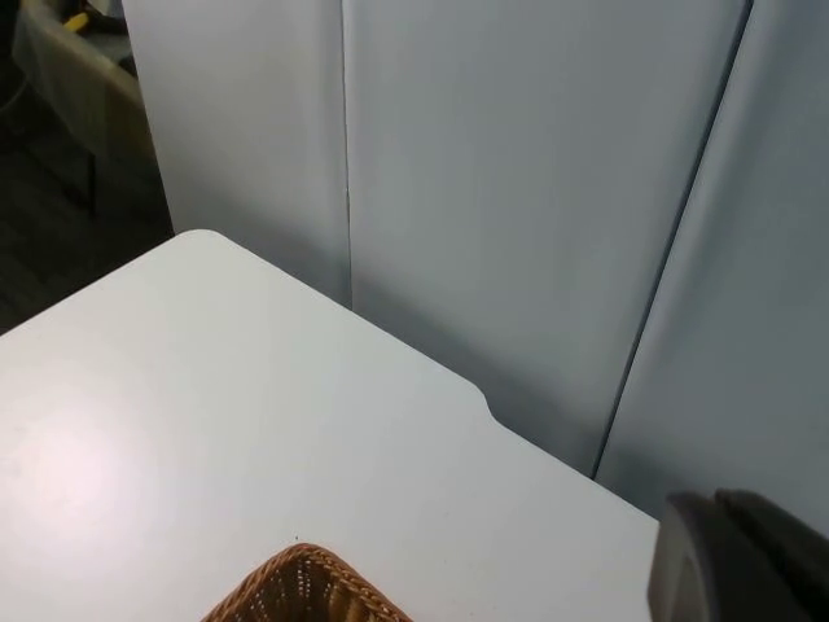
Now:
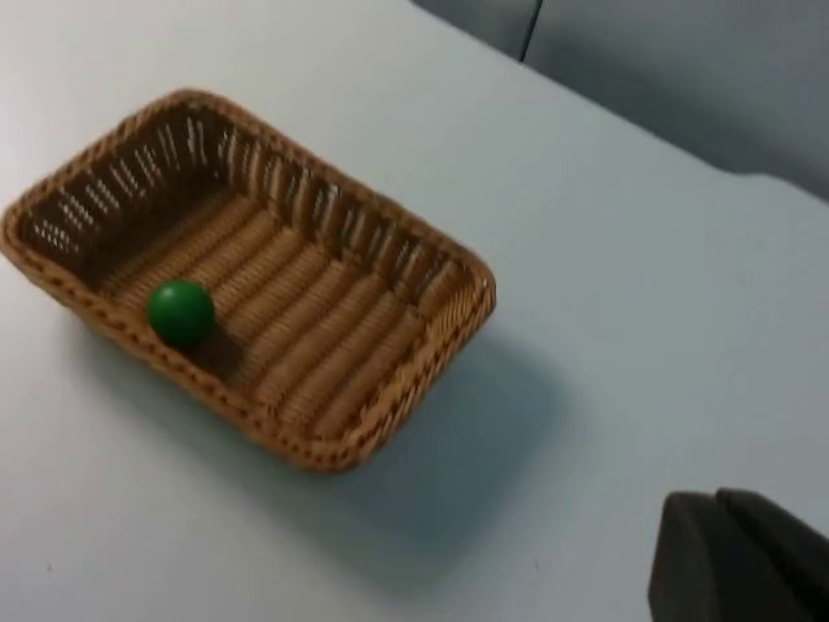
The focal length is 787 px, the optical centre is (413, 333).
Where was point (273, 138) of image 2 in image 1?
[370, 597]
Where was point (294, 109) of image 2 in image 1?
[391, 538]
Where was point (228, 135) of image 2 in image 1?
[330, 585]
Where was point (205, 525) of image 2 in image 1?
out of view
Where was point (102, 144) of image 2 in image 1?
[225, 608]
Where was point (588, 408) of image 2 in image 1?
out of view
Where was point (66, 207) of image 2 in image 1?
out of view
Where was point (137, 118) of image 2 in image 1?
[256, 580]
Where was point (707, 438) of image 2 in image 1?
out of view
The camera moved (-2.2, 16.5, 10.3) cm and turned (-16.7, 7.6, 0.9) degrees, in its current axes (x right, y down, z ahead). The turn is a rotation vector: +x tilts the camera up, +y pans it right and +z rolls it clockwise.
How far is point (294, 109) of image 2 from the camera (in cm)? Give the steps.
In image 1: (391, 538)
Lens distortion: small
With the camera's turn undone = (391, 538) rotated by (16.7, -7.6, -0.9) degrees = (289, 306)
Parallax in y = 306 − 109 = 197 px
Pixels from centre = 306 − 333 = -27 px
Depth = (focal length × move down − pixels from centre × move ahead) ÷ parallax = (787 × 16.5 − (-27) × 10.3) ÷ 197 = (12985.5 − (-278.1)) ÷ 197 = 13263.6 ÷ 197 = 67.3 cm
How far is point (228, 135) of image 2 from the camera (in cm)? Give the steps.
In image 1: (330, 585)
Lens distortion: small
With the camera's turn undone = (330, 585) rotated by (16.7, -7.6, -0.9) degrees = (230, 352)
Parallax in y = 352 − 135 = 217 px
Pixels from centre = 352 − 333 = 19 px
Depth = (focal length × move down − pixels from centre × move ahead) ÷ parallax = (787 × 16.5 − 19 × 10.3) ÷ 217 = (12985.5 − 195.7) ÷ 217 = 12789.8 ÷ 217 = 58.9 cm
